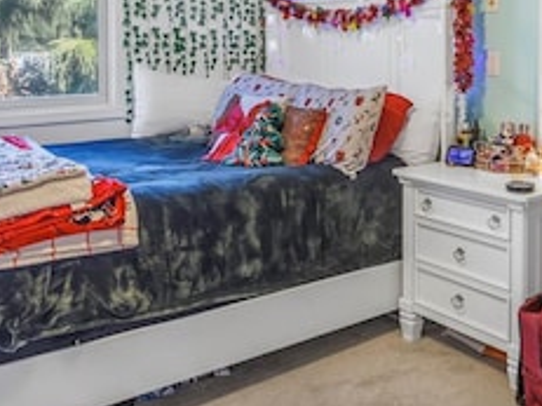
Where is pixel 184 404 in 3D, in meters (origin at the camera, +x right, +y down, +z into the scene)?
(-0.26, 0.66, 2.54)

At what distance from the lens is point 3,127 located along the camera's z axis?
12.1ft

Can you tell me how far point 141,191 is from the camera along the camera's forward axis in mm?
2343

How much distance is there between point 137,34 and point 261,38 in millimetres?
767

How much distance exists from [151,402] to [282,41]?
224cm

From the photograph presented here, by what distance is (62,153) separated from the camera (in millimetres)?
3315

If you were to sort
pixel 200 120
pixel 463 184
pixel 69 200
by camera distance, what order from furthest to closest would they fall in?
pixel 200 120 > pixel 463 184 > pixel 69 200

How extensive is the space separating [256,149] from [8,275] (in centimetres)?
105

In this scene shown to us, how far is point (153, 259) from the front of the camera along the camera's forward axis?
229 cm

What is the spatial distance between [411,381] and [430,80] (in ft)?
4.22

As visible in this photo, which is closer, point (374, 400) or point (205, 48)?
point (374, 400)

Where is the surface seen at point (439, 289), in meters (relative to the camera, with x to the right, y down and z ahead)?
(0.67, 0.33, 2.69)

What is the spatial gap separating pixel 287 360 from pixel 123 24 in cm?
205

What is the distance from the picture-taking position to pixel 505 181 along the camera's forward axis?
2.48 metres

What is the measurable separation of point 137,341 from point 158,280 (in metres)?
0.21

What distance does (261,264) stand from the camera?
2.53 metres

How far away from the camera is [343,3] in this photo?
3592mm

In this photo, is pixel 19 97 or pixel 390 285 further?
pixel 19 97

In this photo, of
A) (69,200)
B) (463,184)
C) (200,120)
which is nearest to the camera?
(69,200)

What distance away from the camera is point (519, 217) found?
7.45 ft

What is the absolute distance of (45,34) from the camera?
378cm

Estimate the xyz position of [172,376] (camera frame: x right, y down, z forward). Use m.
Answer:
(-0.29, 0.55, 2.47)
